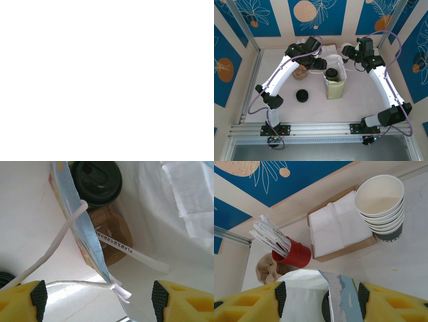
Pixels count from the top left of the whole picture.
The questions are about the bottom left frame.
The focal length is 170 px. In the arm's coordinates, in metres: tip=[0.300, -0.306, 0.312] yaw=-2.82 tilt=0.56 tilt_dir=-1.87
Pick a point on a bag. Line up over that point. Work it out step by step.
Bag: at (181, 264)
Spot straight below the gripper: (52, 241)
Error right in the image ≈ 0.164 m
Error up in the image ≈ -0.023 m
Image right, in the arm's axes = (cos(yaw), sin(yaw)) = (cos(-2.82), sin(-2.82)) = (-0.949, -0.316)
Image up, in the arm's axes = (-sin(yaw), cos(yaw)) = (0.316, -0.949)
Move = error right · image right + error up · image up = 0.164 · (-0.949, -0.316) + (-0.023) · (0.316, -0.949) = (-0.163, -0.030) m
New position = tip + move = (0.300, -0.306) + (-0.163, -0.030) = (0.137, -0.336) m
Distance to move = √((-0.163)² + (-0.030)²) = 0.166 m
Lined up before moving (within 0.02 m)? 0.166 ≥ 0.02, so no
